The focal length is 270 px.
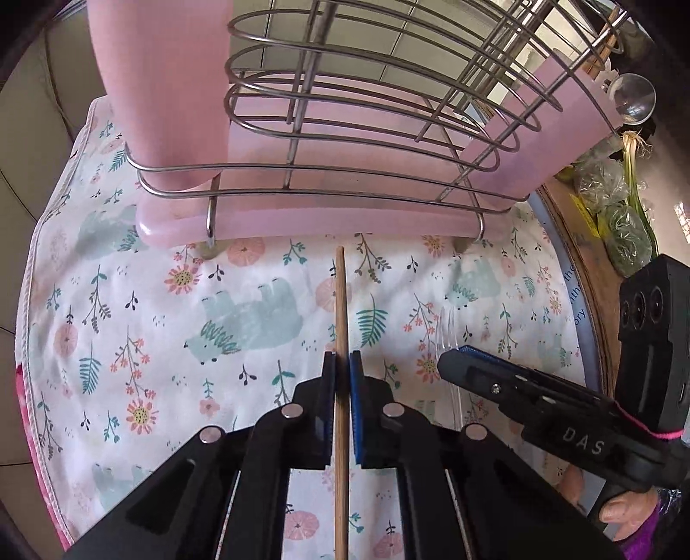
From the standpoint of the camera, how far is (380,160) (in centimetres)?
14.9

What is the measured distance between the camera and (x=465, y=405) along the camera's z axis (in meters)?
0.16

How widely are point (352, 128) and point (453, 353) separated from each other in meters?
0.15

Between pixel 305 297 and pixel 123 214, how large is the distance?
0.14 m

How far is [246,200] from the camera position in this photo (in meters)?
0.12

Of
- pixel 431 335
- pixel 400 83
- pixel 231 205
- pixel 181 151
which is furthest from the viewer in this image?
pixel 400 83

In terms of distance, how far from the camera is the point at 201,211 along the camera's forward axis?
0.12 metres

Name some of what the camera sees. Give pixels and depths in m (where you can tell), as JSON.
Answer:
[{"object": "spring onion", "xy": [632, 178]}, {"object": "pink-and-wire utensil rack", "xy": [345, 142]}, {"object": "pink cup", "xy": [164, 86]}, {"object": "wooden chopstick", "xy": [341, 309], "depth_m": 0.137}, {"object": "floral cloth", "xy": [173, 326], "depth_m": 0.124}]

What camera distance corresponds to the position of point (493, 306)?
0.617 feet

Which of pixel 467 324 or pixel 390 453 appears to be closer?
pixel 390 453

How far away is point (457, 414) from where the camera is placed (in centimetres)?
15.3

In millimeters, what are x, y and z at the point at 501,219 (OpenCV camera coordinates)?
(124, -59, 177)

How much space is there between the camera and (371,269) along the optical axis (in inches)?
6.63

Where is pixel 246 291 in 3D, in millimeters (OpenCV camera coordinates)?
(-55, -1, 143)

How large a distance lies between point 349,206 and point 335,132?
0.200 feet

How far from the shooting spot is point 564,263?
266 mm

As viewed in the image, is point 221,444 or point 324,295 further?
point 324,295

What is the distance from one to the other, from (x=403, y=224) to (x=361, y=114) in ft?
0.32
